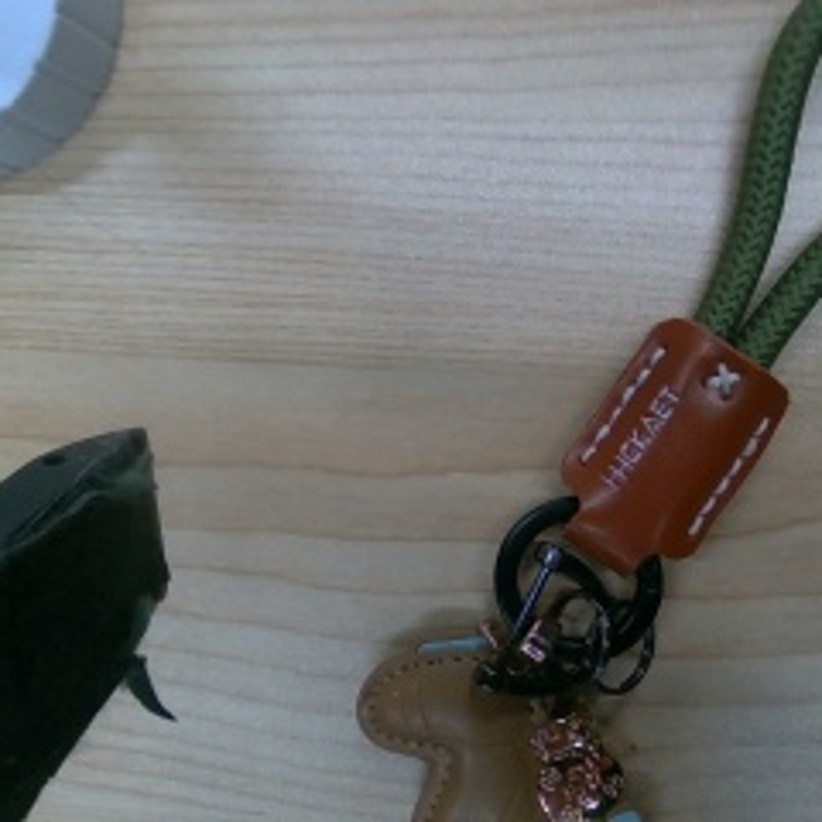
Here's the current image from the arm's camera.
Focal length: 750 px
The arm must reach the tan leather charm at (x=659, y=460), starting from the keychain; which direction across the image is that, left or right?
Right
If the image is revealed gradually from the bottom up, which of the tan leather charm or the keychain appears first?
The keychain
If you subtract the horizontal image position of the tan leather charm from that of the keychain, measured from the left edge, is the result positive?
No
If this image loads line by line from the top down, which of the keychain or the tan leather charm appears on screen first?
The tan leather charm
